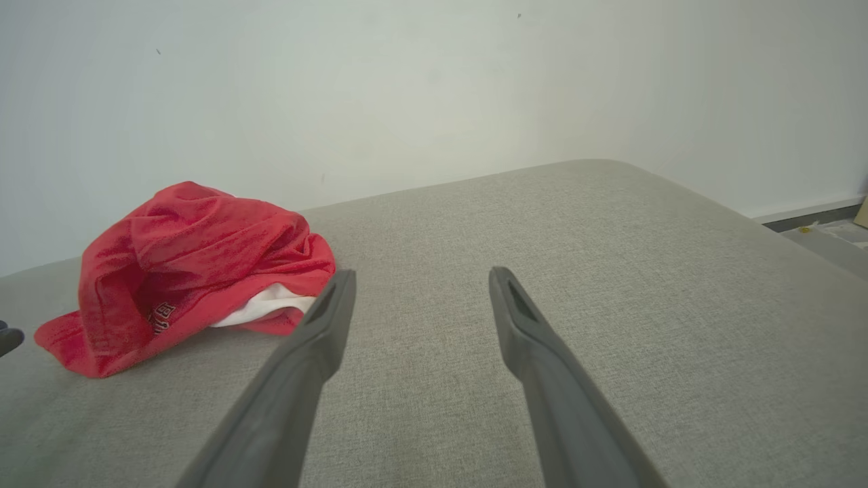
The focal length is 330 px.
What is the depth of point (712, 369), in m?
0.181
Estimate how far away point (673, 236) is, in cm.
28.4
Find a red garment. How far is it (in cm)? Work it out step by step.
Pixel: (203, 246)
Opposite edges: (147, 202), (197, 331)
Apparent span = √((197 - 147)² + (331 - 202)²) = 138 px
Actual span ≈ 9.3 cm
Distance = focal length · actual span / apparent span = 330 · 9.3 / 138 = 22.2 cm
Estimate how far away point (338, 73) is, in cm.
54.1
